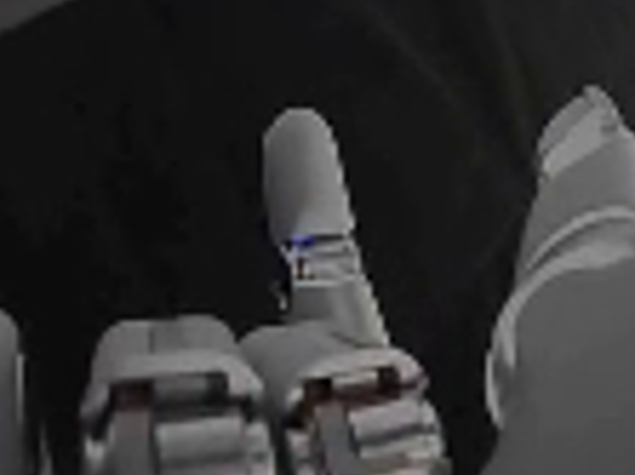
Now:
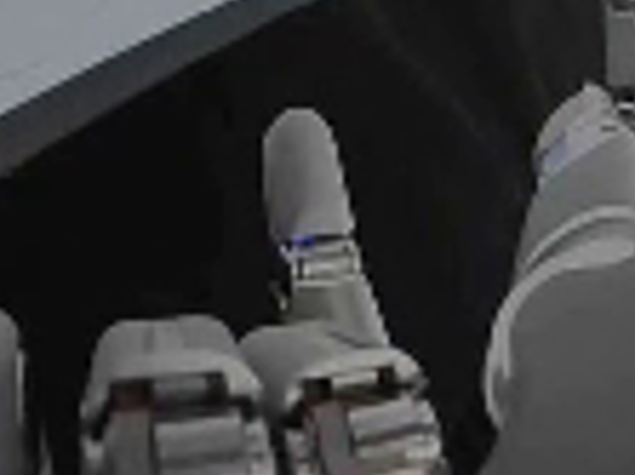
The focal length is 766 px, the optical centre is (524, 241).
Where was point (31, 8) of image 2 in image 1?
out of view
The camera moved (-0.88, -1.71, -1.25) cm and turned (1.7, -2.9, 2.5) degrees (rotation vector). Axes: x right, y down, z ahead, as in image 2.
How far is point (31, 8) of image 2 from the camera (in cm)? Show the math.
In image 1: out of view, so can't triangulate
Depth by eye ≈ 20.5 cm
